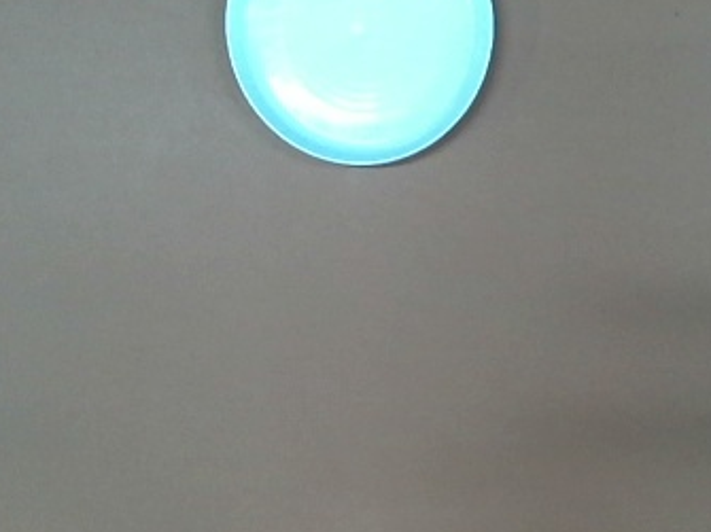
**what depth is the surface at (580, 73) at**
about 58.9 centimetres

**what depth is the surface at (175, 263) at**
about 64.2 centimetres

**what depth is the surface at (327, 77) at**
about 60.7 centimetres

**what depth is the surface at (614, 145) at**
about 59.0 centimetres

